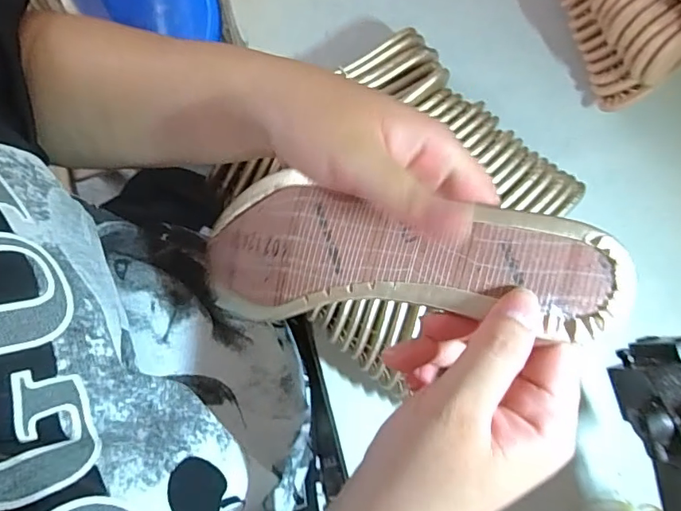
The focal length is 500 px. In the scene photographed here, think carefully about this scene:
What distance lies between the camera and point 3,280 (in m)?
0.187

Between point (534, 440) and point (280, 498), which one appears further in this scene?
point (280, 498)

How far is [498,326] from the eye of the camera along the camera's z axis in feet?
0.662

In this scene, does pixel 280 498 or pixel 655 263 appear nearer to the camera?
pixel 280 498

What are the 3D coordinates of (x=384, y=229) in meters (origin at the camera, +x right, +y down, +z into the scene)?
(0.021, -0.012, 0.234)

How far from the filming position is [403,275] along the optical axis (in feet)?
0.754

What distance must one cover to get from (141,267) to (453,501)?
0.717ft

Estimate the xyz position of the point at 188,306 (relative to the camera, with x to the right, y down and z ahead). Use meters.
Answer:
(-0.094, 0.032, 0.311)

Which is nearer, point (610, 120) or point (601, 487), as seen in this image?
point (601, 487)

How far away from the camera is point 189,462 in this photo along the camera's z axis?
219mm

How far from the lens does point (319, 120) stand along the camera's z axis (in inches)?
8.72

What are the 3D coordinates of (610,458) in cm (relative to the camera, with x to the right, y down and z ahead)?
(22.2, 16.7, 41.3)

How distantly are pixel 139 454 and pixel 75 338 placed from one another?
5.4 centimetres

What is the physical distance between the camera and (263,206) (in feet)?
0.881

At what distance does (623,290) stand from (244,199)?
0.631 ft

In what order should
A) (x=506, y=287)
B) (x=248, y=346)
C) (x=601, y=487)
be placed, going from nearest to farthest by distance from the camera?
(x=506, y=287) < (x=248, y=346) < (x=601, y=487)

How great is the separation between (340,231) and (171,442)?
12.0 centimetres

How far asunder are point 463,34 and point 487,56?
32mm

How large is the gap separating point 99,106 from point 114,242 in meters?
0.080

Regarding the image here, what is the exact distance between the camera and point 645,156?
46.1 cm

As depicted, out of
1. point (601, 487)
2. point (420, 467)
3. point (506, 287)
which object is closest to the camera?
point (420, 467)

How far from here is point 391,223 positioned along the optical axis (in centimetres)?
23.4

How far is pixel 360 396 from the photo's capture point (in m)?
0.427
